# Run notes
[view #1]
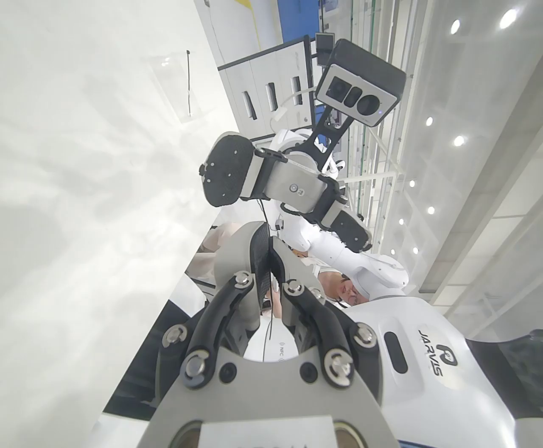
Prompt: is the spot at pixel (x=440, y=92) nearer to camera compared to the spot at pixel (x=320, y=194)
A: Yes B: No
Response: B

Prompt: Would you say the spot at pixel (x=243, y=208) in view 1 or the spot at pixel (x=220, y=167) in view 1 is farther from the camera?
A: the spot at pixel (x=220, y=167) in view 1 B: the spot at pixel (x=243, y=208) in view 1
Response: B

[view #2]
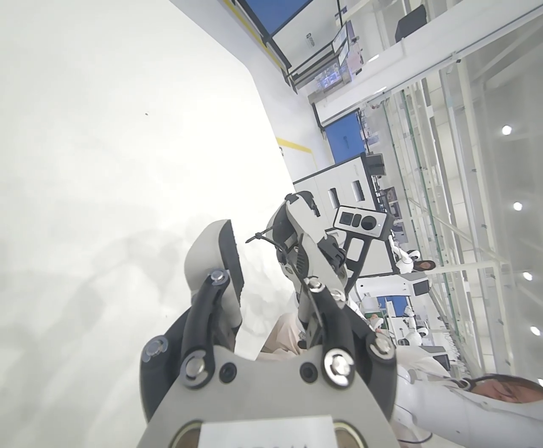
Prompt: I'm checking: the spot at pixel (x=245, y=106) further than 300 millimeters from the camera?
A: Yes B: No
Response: A

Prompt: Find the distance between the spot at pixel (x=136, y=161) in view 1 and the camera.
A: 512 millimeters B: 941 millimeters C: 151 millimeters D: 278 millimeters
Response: D

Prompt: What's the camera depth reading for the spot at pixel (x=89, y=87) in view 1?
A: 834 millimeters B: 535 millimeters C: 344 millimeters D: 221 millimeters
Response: D

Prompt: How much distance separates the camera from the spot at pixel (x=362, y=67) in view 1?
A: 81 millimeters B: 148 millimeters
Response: B

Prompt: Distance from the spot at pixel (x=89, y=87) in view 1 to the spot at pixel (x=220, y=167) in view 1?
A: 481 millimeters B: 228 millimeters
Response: B

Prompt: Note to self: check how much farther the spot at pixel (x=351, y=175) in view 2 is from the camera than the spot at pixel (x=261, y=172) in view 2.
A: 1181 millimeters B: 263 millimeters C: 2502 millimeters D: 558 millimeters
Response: D

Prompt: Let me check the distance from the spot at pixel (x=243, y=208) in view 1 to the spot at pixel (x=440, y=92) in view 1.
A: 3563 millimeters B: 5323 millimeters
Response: A

